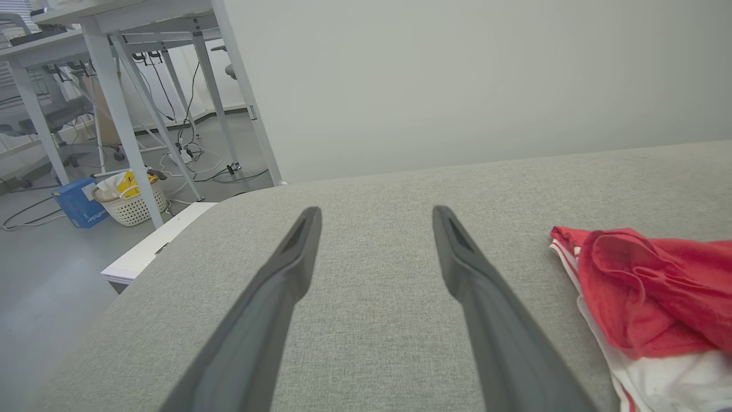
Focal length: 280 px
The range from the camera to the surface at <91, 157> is 227.7 centimetres.
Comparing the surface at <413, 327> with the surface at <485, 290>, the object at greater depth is the surface at <413, 327>.
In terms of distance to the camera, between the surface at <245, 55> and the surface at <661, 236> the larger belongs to the surface at <245, 55>.
